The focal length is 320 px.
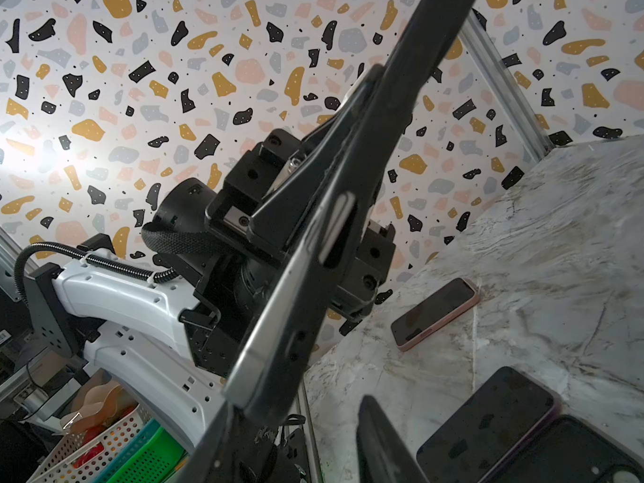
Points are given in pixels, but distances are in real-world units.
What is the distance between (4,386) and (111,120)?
1.866 ft

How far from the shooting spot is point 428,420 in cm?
41.0

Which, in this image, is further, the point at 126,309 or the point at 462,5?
the point at 126,309

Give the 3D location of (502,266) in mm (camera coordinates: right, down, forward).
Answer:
(288, 37, 538)

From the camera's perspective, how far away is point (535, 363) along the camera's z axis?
37.8cm

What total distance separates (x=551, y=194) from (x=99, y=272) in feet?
2.317

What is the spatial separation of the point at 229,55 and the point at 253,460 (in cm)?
68.9

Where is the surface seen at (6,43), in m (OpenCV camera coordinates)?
(-0.641, -0.376, 0.587)

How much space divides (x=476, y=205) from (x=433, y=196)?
0.347 ft

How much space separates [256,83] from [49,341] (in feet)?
1.851

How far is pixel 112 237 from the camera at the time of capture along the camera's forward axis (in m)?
0.660

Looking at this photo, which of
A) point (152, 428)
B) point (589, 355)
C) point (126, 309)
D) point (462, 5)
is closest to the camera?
point (462, 5)

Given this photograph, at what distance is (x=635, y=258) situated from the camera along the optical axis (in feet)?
1.307

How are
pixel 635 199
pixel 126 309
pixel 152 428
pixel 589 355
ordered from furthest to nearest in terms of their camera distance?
1. pixel 152 428
2. pixel 635 199
3. pixel 589 355
4. pixel 126 309

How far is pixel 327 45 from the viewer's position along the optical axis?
0.681 metres

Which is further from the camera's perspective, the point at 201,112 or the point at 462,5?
the point at 201,112

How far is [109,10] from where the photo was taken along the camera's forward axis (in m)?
0.615

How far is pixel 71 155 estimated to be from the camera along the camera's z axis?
62.8 cm

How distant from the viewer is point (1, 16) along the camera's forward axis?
0.581 metres

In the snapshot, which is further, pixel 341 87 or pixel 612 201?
pixel 341 87

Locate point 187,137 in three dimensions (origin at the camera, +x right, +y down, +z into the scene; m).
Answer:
(-0.295, -0.212, 0.663)

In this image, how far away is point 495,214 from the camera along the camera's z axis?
664mm
